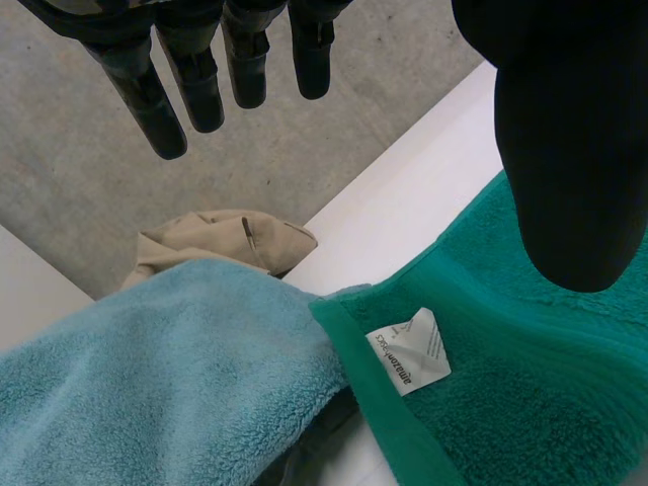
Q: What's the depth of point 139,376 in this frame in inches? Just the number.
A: 8.9
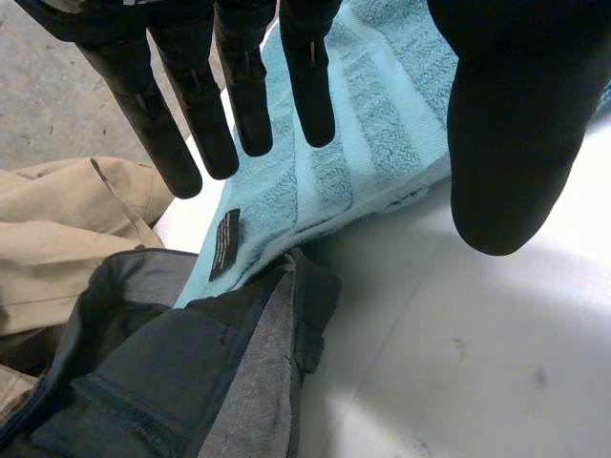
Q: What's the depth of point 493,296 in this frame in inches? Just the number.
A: 5.0
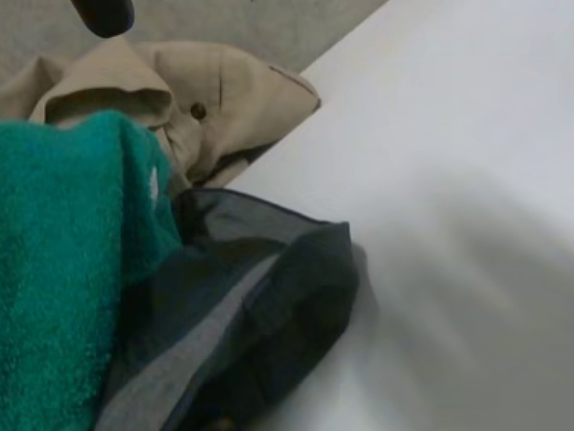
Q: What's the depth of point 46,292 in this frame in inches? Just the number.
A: 9.7
